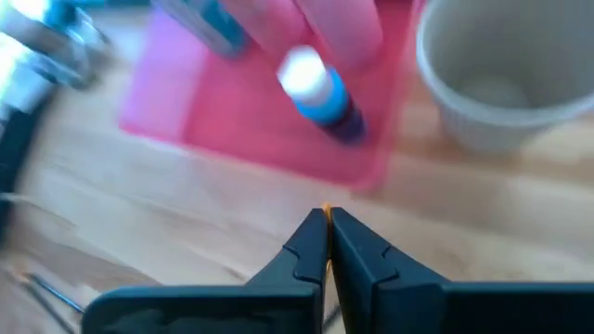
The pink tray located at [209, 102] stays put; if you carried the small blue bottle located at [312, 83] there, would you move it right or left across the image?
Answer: left
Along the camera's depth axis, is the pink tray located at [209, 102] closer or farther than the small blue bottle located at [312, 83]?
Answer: farther
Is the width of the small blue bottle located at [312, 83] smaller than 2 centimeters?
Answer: no
